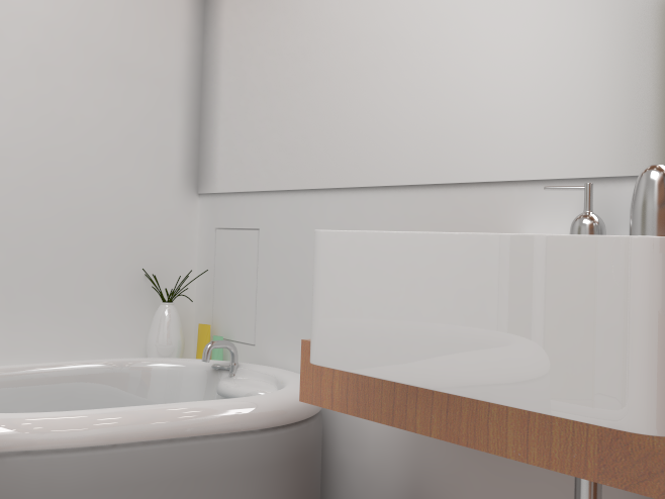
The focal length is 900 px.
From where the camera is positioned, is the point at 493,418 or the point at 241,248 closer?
the point at 493,418

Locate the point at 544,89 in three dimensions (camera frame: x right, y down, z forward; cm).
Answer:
(42, -32, 177)

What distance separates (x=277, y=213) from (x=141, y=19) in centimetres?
76

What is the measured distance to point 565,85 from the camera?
1735 millimetres

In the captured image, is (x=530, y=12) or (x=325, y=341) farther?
(x=530, y=12)

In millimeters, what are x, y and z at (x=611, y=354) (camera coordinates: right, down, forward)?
(315, 117, 1029)

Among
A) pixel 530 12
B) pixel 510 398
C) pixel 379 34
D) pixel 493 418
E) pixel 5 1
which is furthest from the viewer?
pixel 5 1

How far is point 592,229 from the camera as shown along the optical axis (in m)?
1.59

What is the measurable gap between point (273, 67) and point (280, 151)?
0.81 feet

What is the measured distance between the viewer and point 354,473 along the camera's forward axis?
87.1 inches

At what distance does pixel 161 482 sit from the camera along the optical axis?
175 cm

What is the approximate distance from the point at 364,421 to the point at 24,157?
3.88 feet

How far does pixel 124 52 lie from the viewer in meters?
2.64

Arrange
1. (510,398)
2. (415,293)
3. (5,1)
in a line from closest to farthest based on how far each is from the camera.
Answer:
(510,398) < (415,293) < (5,1)

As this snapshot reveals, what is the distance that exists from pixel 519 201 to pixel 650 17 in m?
0.43

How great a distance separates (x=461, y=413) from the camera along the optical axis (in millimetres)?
1460

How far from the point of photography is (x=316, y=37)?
2354 mm

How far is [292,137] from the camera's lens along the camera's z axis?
243 cm

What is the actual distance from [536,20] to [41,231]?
1.48 m

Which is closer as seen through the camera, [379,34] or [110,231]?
[379,34]

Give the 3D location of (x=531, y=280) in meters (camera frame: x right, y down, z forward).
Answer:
(0.25, 0.04, 1.12)

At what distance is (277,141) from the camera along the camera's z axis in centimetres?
248

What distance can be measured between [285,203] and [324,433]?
624 millimetres
